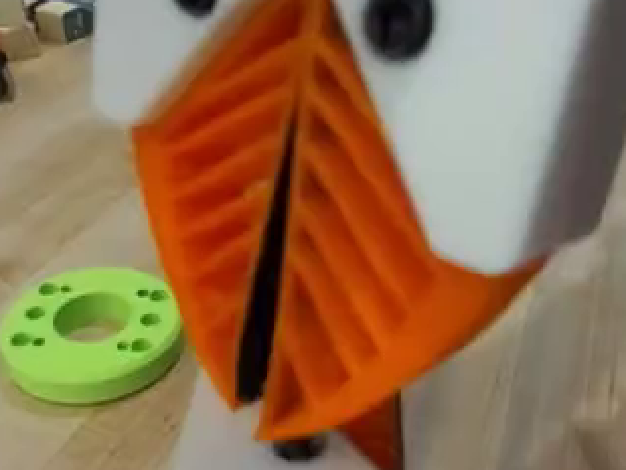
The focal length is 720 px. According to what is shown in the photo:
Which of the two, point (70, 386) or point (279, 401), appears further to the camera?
point (70, 386)

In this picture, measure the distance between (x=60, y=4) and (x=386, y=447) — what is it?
2.260 ft

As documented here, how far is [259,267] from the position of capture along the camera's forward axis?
5.76 inches

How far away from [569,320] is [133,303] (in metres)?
0.250

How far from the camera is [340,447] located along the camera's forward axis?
122 millimetres

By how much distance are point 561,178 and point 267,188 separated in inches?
2.51

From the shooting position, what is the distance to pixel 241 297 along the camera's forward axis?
15.5 cm

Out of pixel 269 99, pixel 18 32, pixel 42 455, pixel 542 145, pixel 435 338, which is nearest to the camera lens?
pixel 542 145

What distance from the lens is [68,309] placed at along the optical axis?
1.286ft

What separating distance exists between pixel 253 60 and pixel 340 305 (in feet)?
0.160

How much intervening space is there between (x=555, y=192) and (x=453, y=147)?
1.6 centimetres

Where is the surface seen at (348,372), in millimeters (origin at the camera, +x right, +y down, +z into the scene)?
(7, 25, 130)

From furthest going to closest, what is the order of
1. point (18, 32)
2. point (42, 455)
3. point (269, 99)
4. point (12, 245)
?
1. point (18, 32)
2. point (12, 245)
3. point (42, 455)
4. point (269, 99)

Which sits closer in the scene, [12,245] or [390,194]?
[390,194]

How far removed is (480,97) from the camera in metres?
0.097

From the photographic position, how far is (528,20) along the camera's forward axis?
9.1 centimetres

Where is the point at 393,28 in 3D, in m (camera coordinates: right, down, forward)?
(0.012, -0.030, 0.106)

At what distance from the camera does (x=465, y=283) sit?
0.111m

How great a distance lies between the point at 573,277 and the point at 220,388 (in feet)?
1.141

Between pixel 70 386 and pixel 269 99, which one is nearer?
pixel 269 99

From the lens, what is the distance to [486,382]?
1.229 feet

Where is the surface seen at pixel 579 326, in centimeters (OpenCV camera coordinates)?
(15.9, 5.5, 41.4)

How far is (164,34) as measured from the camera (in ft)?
0.463
